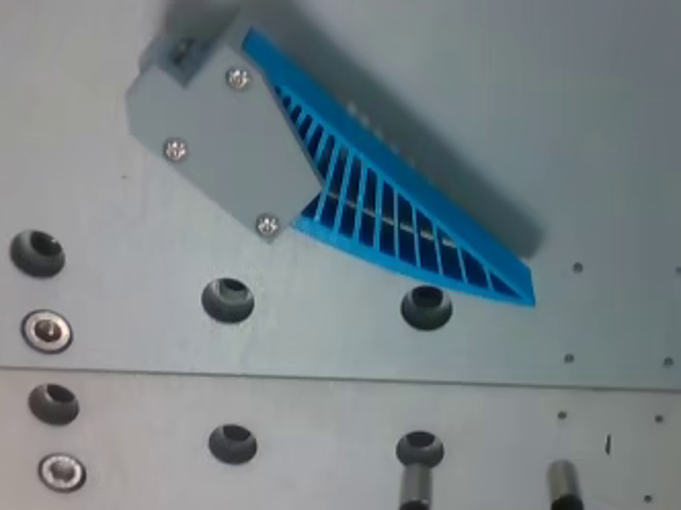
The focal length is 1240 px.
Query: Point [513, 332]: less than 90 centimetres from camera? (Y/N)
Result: Y.
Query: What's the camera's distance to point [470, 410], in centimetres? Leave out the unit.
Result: 45.8
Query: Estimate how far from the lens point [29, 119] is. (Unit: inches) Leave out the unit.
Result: 16.7
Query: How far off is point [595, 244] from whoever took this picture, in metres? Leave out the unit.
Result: 0.425
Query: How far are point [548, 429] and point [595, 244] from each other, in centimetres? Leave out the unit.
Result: 7.8
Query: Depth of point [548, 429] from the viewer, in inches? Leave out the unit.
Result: 18.1
